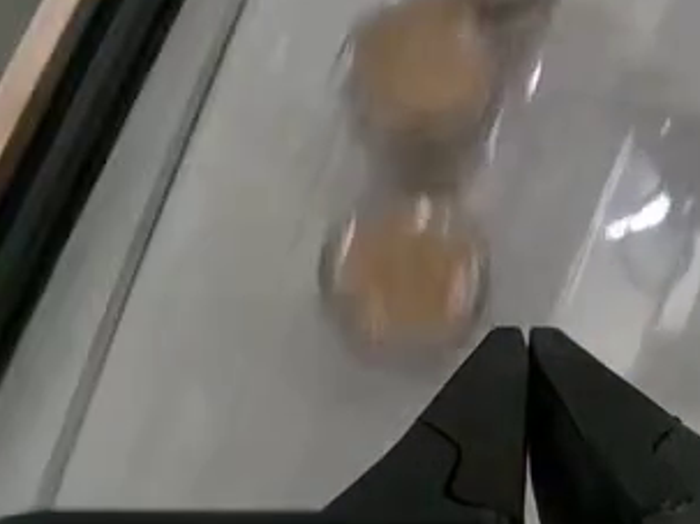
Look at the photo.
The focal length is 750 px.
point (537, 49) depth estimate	22.4 cm
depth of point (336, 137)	23.1 cm
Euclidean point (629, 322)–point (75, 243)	16.8 cm
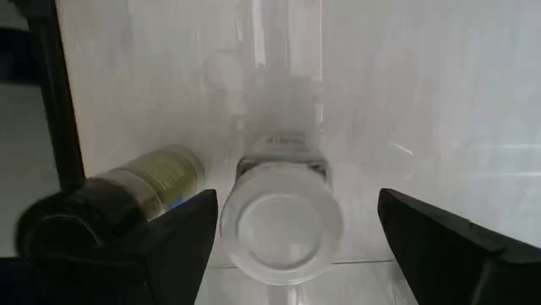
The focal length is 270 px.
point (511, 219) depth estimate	20.3 cm
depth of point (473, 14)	17.6 cm
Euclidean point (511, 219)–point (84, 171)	33.2 cm
